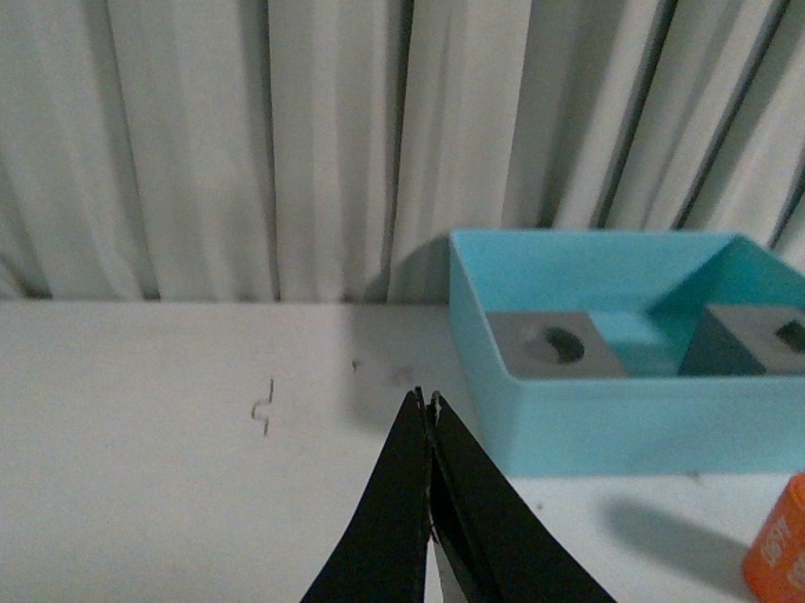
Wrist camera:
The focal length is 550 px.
Prompt: Is the fingertip distance to the orange cylinder shorter than 20 centimeters? Yes or no?
Response: no

Prompt: Fingertips to the gray cube at (x=554, y=344), what's the distance? Roughly is fine.
Response: 38 centimeters

